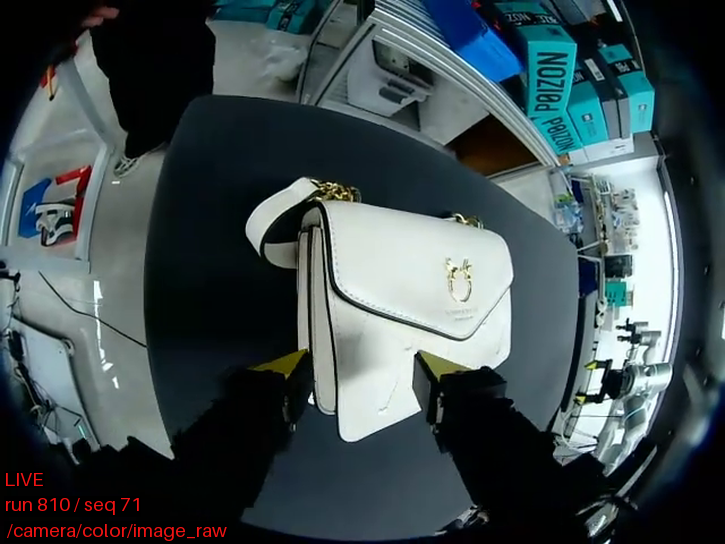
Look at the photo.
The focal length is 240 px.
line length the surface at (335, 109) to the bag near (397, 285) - 110.4 centimetres
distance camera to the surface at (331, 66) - 43.8 centimetres
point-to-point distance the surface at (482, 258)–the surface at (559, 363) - 67.6 centimetres
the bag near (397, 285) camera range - 12.6 centimetres
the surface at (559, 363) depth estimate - 50.8 centimetres
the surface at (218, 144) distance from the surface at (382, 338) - 17.7 centimetres
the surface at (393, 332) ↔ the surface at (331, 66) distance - 63.6 centimetres
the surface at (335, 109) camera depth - 92.4 centimetres
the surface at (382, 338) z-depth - 12.1 centimetres
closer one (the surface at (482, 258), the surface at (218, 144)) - the surface at (218, 144)
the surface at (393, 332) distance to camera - 12.5 centimetres
